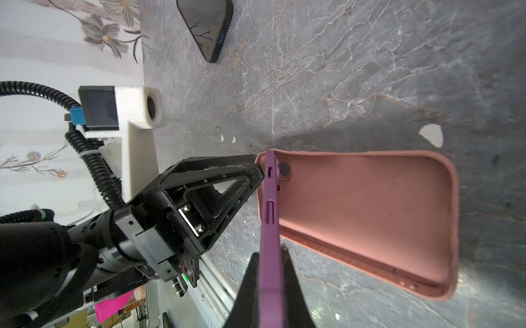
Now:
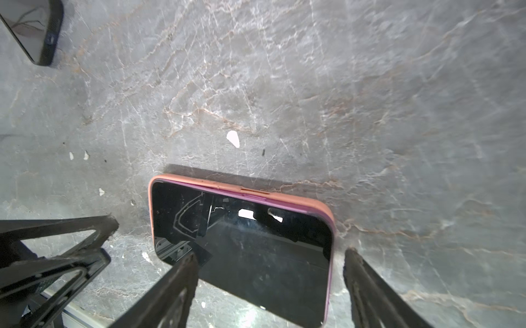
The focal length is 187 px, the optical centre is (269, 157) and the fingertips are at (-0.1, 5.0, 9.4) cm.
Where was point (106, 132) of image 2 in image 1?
[256, 119]
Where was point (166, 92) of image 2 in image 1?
[331, 77]
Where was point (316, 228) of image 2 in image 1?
out of view
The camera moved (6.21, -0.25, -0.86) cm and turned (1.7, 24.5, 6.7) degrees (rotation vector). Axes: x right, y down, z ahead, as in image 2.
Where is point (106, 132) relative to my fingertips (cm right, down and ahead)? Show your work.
Match in image 1: (256, 119)
Lens distortion: small
Without the rotation = (256, 119) rotated by (-1.7, -24.5, -6.7) degrees = (163, 127)
Parallax in x = 163 - 106 = 57 px
Pixels from centre = 163 - 269 = -106 px
Depth = (focal length · move right - pixels from centre · move ahead) / parallax = (187 · 6.21 - (-106) · (-0.86)) / 57 = (1161.27 - 91.16) / 57 = 1070.11 / 57 = 18.8 cm
Right of the camera ≈ -16.5 cm
Down from the camera ≈ -2.4 cm
Offset = (right, down, depth) - fingertips = (-16.5, -2.4, 18.8) - (-0.1, 5.0, 9.4) = (-16.4, -7.4, 9.4) cm
Between the fingers? no
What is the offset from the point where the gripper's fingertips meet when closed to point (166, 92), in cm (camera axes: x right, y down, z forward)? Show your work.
Match in image 1: (331, 77)
Lens distortion: small
Without the rotation = (331, 77) rotated by (-1.7, -24.5, -6.7) degrees = (240, 84)
Parallax in x = 240 - 166 = 74 px
Pixels from centre = 240 - 269 = -29 px
Depth = (focal length · move right - pixels from centre · move ahead) / parallax = (187 · 6.21 - (-29) · (-0.86)) / 74 = (1161.27 - 24.94) / 74 = 1136.33 / 74 = 15.4 cm
Right of the camera ≈ -8.6 cm
Down from the camera ≈ -5.0 cm
Offset = (right, down, depth) - fingertips = (-8.6, -5.0, 15.4) - (-0.1, 5.0, 9.4) = (-8.5, -10.0, 6.0) cm
Between the fingers? no
